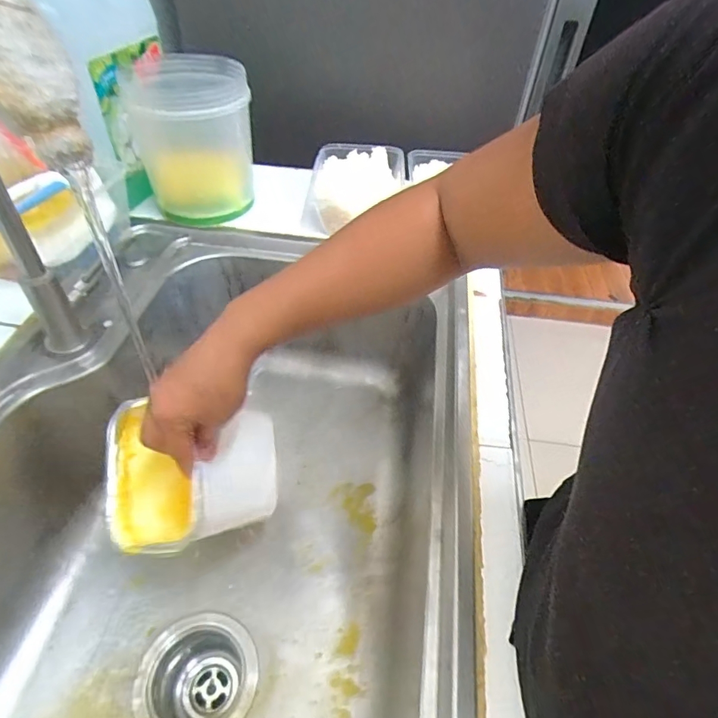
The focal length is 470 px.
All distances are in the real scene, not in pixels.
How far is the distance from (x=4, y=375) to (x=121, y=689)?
0.996 ft

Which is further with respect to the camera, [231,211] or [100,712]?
[231,211]

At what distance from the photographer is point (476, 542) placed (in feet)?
1.12

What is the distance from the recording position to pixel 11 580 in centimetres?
45.0

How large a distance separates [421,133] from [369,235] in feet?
1.85

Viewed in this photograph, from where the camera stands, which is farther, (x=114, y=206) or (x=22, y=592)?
(x=114, y=206)

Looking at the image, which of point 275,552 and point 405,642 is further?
point 275,552

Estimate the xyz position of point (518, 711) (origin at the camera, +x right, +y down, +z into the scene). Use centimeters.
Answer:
(8.9, 19.7, 26.4)

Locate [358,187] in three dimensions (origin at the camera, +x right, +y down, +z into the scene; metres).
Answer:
(-0.001, -0.241, 0.665)

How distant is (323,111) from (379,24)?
205 mm

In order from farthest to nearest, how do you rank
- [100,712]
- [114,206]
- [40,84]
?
[114,206] > [100,712] > [40,84]

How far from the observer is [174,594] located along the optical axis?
485 mm

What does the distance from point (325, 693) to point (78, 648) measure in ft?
0.78

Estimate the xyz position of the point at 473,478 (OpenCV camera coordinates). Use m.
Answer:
(0.092, 0.096, 0.380)

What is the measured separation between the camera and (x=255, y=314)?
340mm

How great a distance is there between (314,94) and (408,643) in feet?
2.24

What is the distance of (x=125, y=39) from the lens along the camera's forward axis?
2.151 ft

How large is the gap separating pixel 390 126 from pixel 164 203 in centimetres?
38.9

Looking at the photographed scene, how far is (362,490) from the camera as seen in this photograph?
0.57m

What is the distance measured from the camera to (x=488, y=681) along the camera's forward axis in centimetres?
27.7

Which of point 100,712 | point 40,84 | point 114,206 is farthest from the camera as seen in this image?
point 114,206

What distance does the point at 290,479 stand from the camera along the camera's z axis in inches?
22.75

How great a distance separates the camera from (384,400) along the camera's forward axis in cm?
66.0
